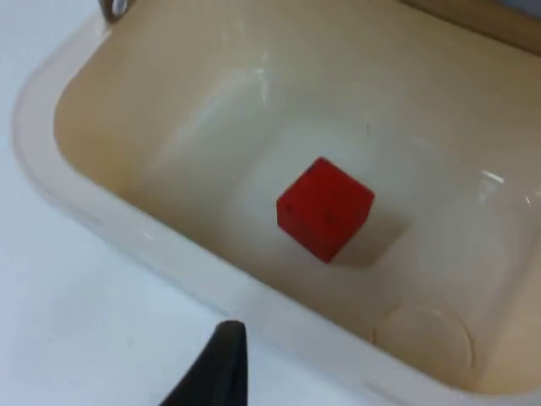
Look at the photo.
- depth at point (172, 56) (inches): 15.3
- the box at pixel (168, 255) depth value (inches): 10.0
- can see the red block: true
